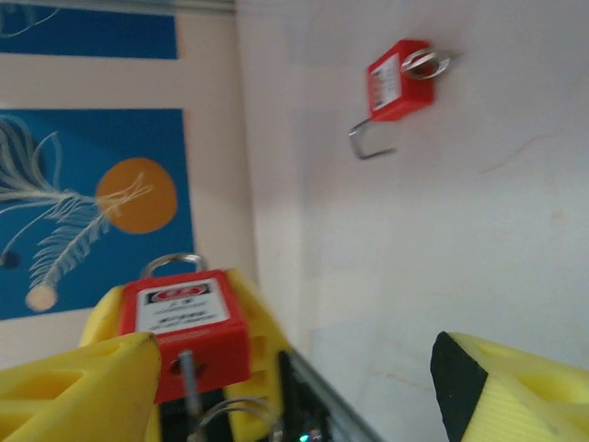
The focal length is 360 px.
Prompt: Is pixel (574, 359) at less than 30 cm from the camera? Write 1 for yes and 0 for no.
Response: 1

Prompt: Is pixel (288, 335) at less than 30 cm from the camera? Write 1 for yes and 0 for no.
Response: 0

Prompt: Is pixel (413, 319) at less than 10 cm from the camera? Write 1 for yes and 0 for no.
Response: 0

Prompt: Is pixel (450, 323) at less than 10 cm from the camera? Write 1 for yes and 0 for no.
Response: 0

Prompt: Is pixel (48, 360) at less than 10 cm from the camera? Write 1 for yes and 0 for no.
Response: 1

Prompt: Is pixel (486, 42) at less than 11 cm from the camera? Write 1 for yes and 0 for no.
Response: 0

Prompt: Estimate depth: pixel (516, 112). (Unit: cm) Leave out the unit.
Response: 16.8

